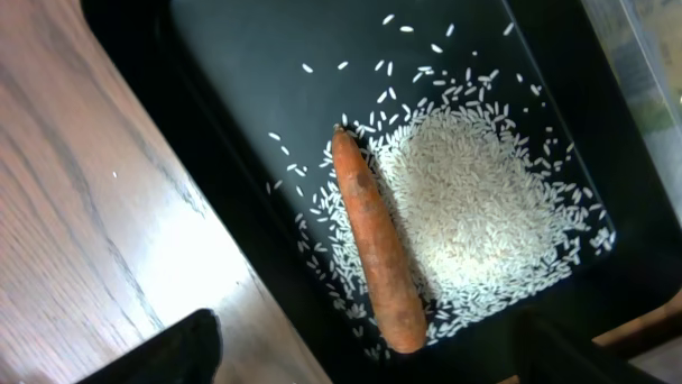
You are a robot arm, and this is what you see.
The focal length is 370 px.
**Question:** Need the left-right offset of the black tray @ [619, 288] wrt the fingertips. Roughly is fine.
**Answer:** Right 14 centimetres.

**Question:** Distance from the jaw tips to the black tray @ [619, 288] along the approach axis? Roughly is fine.
**Answer:** 9 centimetres.

